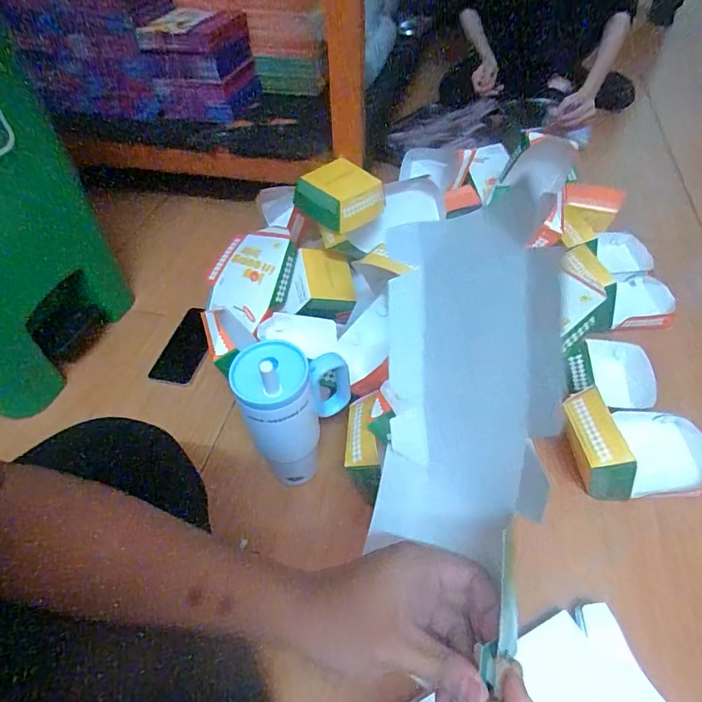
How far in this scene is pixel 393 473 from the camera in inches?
24.87

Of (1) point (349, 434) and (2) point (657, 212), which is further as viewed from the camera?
(2) point (657, 212)

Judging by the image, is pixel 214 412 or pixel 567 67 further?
pixel 567 67

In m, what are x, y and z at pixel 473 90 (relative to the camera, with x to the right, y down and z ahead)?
(0.278, -0.593, 1.030)

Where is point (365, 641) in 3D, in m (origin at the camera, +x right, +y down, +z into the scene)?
(0.008, 0.170, 0.265)

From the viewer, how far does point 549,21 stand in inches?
38.32

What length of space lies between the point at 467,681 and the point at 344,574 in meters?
0.091

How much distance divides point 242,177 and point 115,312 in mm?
405

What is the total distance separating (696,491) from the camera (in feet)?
1.842

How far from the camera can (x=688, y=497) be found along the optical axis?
0.562 m

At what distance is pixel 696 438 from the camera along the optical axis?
0.576 metres

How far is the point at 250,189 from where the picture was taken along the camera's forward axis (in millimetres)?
1054

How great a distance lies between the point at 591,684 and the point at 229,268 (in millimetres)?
681

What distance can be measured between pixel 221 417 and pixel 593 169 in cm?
91.2

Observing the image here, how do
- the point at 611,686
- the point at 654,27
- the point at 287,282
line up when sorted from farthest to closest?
the point at 654,27 → the point at 287,282 → the point at 611,686

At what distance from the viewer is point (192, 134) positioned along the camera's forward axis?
2.934ft

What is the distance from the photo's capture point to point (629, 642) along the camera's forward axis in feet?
1.507

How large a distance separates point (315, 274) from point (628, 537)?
1.796 ft

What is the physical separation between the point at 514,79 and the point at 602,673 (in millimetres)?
1136

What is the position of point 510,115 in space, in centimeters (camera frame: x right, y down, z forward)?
(39.8, -59.0, 113.2)

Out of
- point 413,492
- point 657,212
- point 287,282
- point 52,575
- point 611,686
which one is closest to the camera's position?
point 52,575

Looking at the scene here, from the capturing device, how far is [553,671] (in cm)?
45.3

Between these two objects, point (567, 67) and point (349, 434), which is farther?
point (567, 67)
